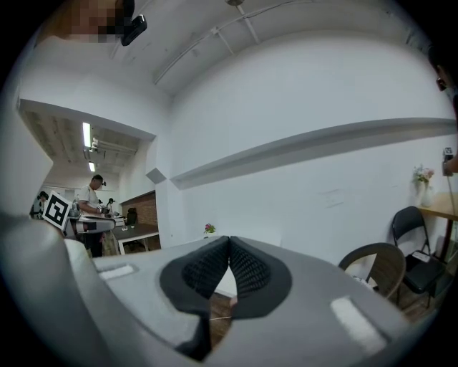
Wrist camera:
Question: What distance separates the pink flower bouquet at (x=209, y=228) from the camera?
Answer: about 1016 mm

